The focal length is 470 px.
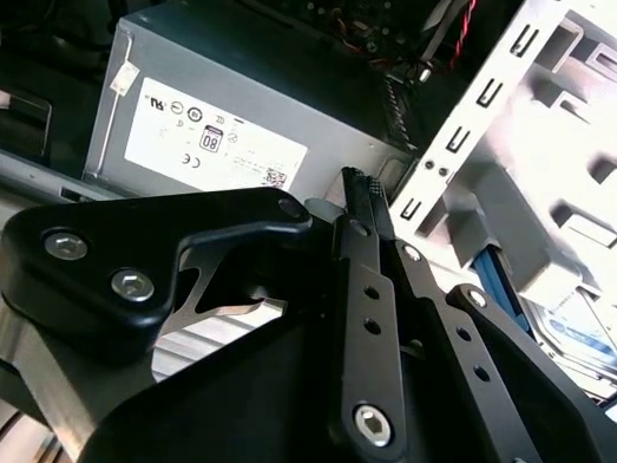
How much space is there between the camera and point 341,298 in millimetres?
88

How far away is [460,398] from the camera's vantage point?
0.076 meters

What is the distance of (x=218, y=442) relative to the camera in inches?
2.42

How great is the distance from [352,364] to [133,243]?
1.71 inches

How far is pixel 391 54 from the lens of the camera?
0.318 m

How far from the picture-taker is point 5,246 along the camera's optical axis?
75mm

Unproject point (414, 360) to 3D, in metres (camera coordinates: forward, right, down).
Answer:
(0.091, 0.021, 0.025)

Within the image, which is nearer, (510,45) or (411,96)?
(510,45)

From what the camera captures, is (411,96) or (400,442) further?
(411,96)

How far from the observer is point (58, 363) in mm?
71

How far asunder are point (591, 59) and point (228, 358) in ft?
1.100

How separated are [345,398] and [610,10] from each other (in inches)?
14.28

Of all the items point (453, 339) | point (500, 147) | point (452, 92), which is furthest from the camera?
point (500, 147)

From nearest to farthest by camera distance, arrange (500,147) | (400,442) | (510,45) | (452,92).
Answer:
(400,442) → (510,45) → (452,92) → (500,147)

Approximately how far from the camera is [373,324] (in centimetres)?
8.5

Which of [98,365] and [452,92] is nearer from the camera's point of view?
[98,365]

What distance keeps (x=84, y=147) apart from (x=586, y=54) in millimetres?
322

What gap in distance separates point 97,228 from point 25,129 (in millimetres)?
171

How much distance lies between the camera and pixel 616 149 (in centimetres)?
36.0

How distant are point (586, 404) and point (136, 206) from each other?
9.7 cm

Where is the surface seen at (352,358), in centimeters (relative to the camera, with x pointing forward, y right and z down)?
(7.3, 0.7, 2.0)

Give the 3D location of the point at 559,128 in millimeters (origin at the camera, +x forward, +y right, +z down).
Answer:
(354, 195, -80)

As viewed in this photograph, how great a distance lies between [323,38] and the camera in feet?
1.050
